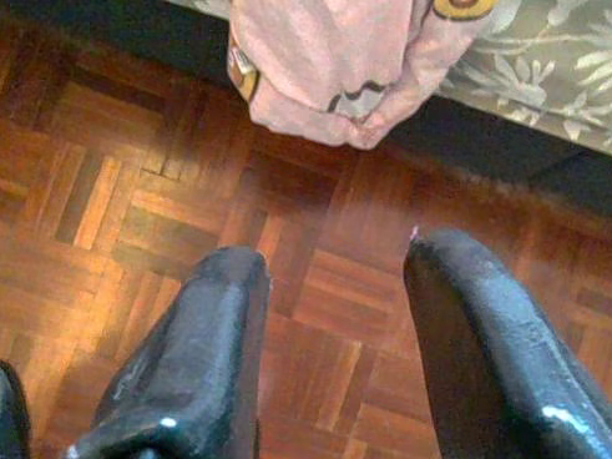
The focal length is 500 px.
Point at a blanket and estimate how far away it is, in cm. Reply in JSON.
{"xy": [329, 64], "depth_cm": 42.1}
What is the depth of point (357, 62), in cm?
41.7
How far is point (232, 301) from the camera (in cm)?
6.9
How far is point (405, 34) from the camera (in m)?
0.398
